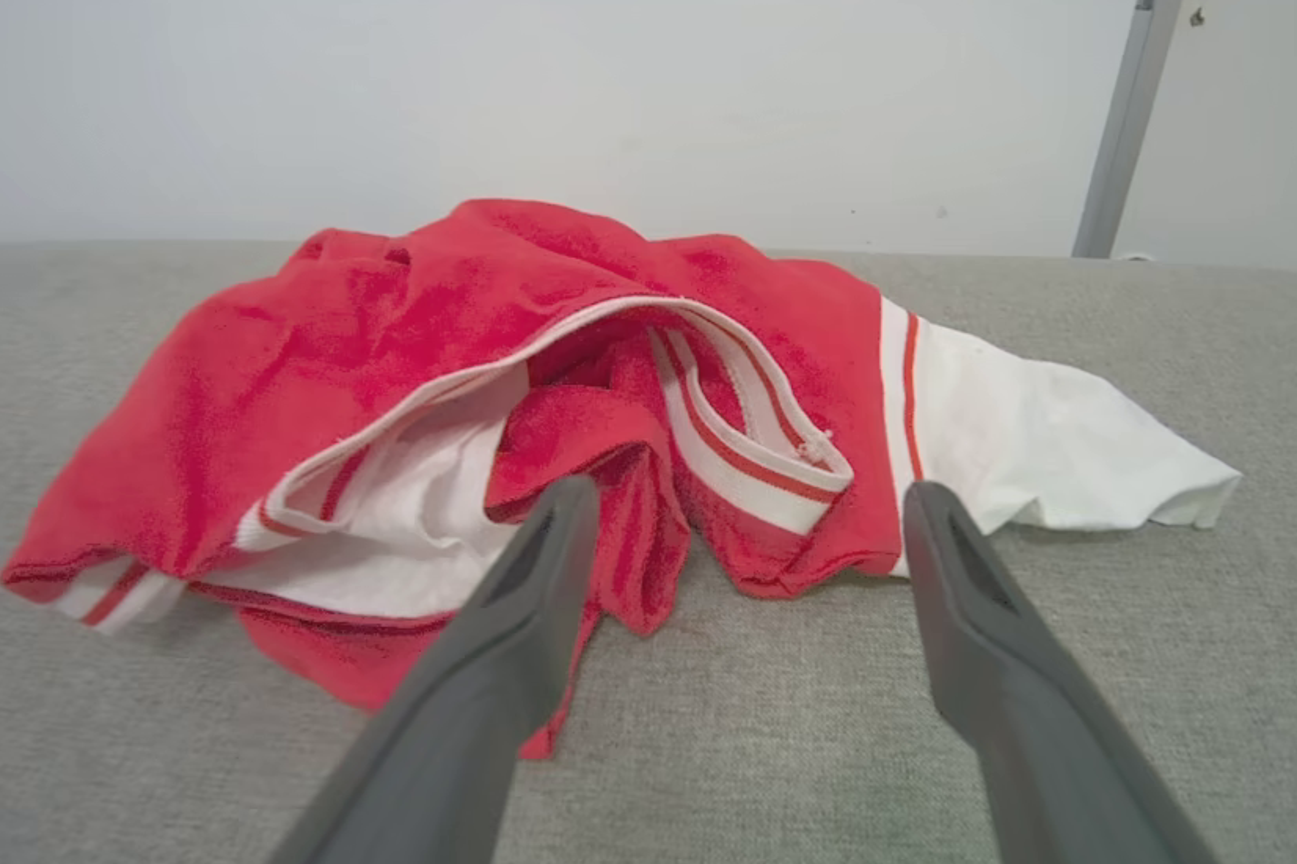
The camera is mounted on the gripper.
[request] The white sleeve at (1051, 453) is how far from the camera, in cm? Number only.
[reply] 20.7
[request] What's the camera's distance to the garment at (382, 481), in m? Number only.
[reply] 0.166
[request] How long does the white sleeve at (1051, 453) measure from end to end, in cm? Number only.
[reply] 8.9
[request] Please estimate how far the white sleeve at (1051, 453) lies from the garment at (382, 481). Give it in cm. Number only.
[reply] 16.5
